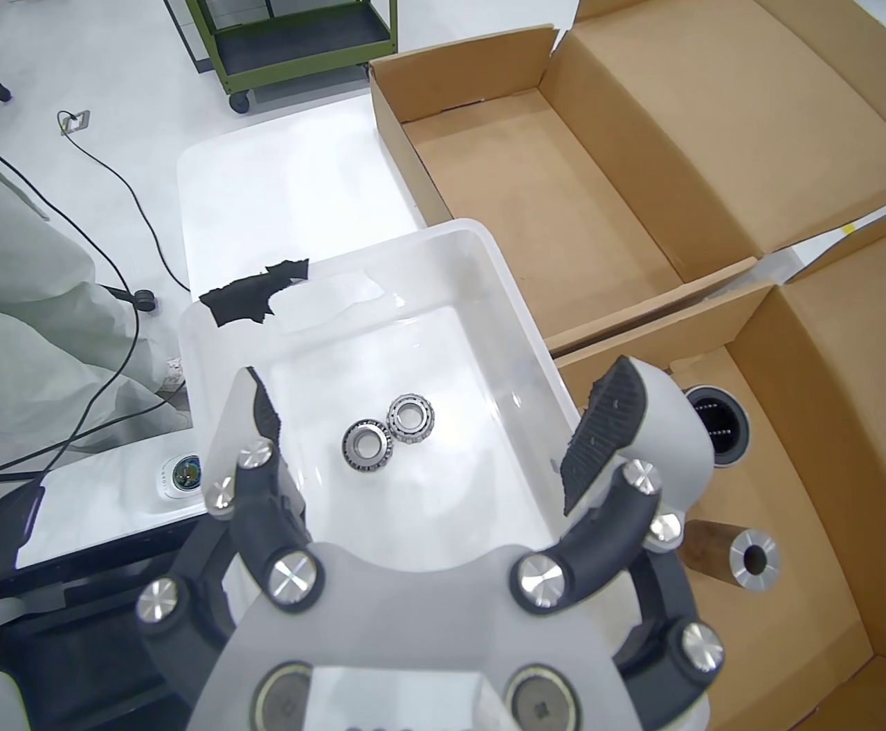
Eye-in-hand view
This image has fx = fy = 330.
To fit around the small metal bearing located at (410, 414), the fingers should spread 4 cm.
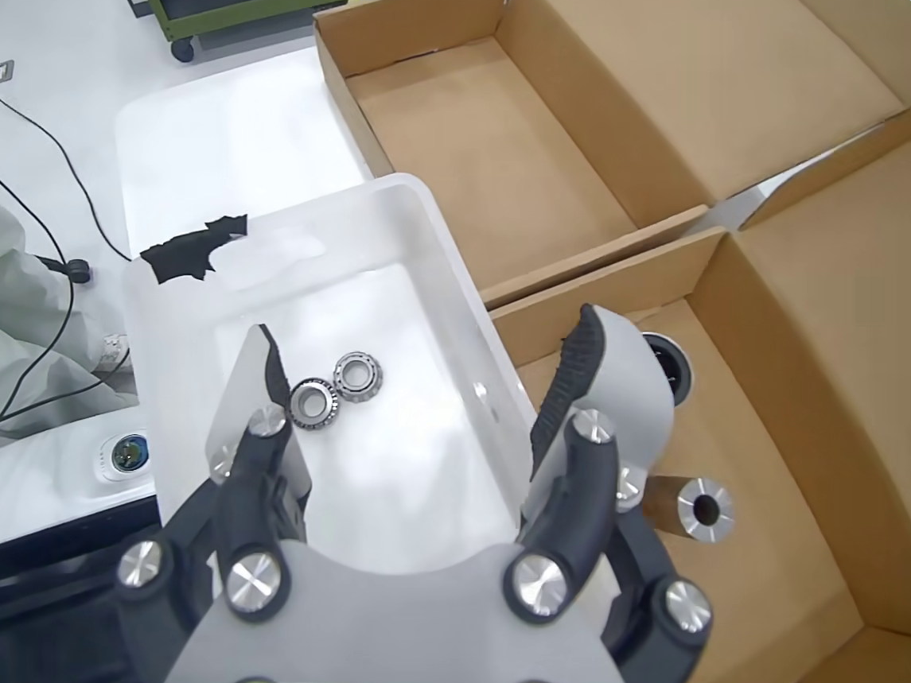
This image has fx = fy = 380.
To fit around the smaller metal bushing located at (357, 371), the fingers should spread 4 cm.
